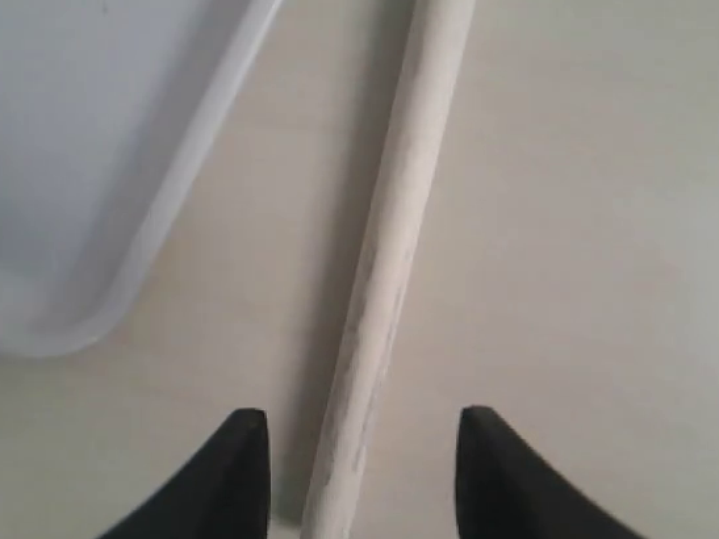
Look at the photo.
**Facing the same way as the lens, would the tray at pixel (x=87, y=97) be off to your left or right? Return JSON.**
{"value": "left"}

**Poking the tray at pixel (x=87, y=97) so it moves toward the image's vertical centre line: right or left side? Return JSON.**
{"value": "left"}

